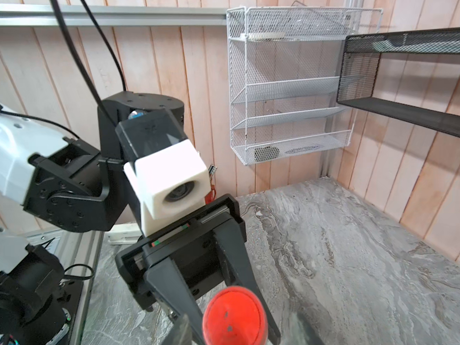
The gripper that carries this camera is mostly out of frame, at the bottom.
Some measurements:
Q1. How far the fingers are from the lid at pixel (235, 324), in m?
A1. 0.025 metres

